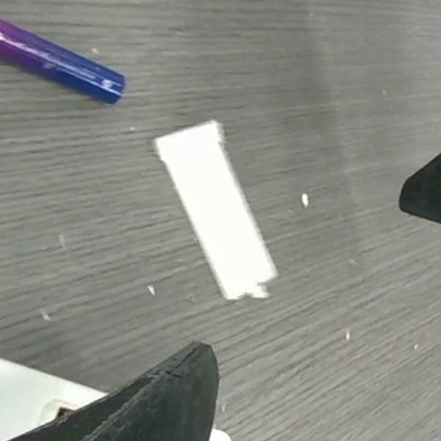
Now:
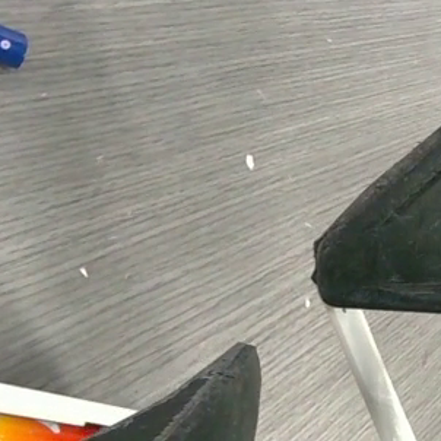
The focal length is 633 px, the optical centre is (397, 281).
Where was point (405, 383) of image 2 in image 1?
[433, 420]
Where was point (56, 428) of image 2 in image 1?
hidden
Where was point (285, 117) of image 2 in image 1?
[339, 161]
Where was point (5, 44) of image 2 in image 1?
[106, 83]
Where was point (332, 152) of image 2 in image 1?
[379, 195]
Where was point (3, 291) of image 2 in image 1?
[82, 301]
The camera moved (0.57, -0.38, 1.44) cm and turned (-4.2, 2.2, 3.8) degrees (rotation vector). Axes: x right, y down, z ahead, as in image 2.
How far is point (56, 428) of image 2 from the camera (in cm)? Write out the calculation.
Same point in image 1: hidden, so can't triangulate
Depth by eye ≈ 16.3 cm
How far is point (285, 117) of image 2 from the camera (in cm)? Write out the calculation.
Same point in image 1: (339, 161)
Lens distortion: small
With the camera's turn undone = (339, 161) rotated by (4.2, -2.2, -3.8) degrees = (304, 117)
Parallax in x = 304 - 285 = 19 px
Pixels from centre = 304 - 397 = -93 px
Depth = (focal length · move right - pixels from centre · move ahead) / parallax = (633 · 0.57 - (-93) · 1.44) / 19 = (360.81 - (-133.92)) / 19 = 494.73 / 19 = 26.0 cm
